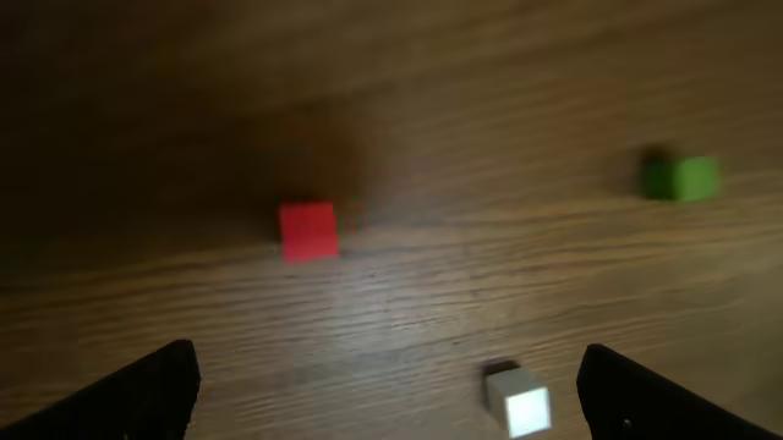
Query: If a spotlight sweeping sideways lit the green cube at pixel (x=683, y=180) first and then the red cube at pixel (x=308, y=230), which way was it moving, left or right?
Result: left
Query: If a reach ended at the red cube at pixel (x=308, y=230) instead of the white cube at pixel (x=519, y=400), which way must the arm go to fix it, left or right?
Result: right
Query: To put the green cube at pixel (x=683, y=180) dead centre, is aiming the camera a bit more to the left the correct fix?
Result: no
